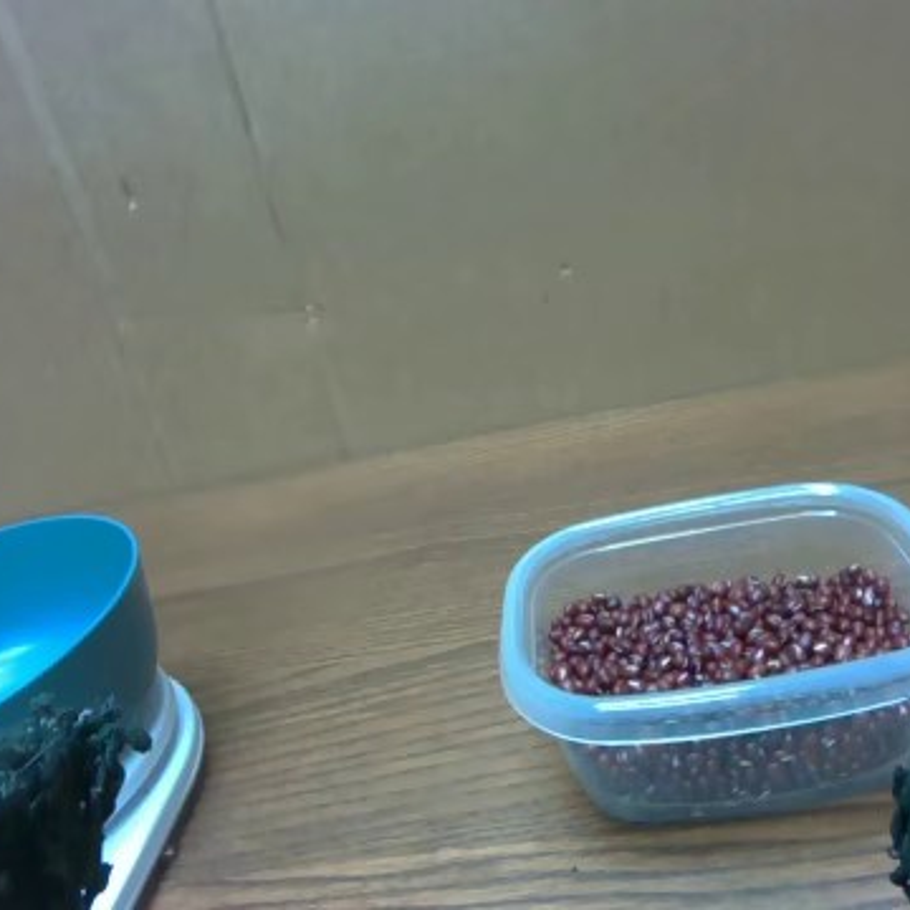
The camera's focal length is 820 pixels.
### Along the gripper's forward direction, how far do the fingertips have left to the bright blue bowl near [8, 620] in cm? Return JSON.
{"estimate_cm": 25.0}

### Is the bright blue bowl further left than the gripper is? Return JSON.
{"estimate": true}

